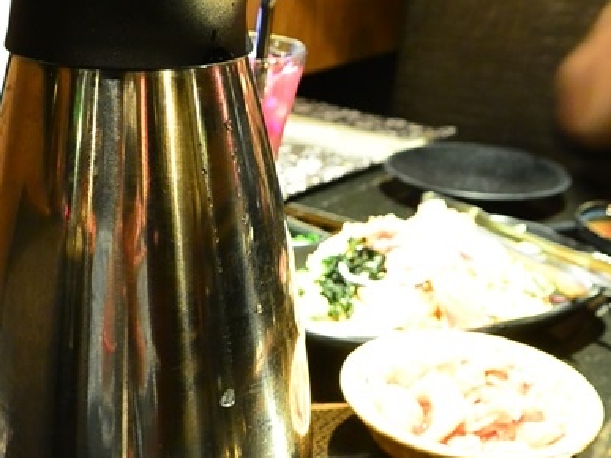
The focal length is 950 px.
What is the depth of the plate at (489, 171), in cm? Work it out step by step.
Edges: (386, 161), (569, 189)
True size ≈ 16.9 cm
Size in pixels = √((569 - 386)² + (189 - 161)²) = 185 px
Depth = focal length × true size / size in pixels = 950 × 16.9 / 185 = 86.8 cm
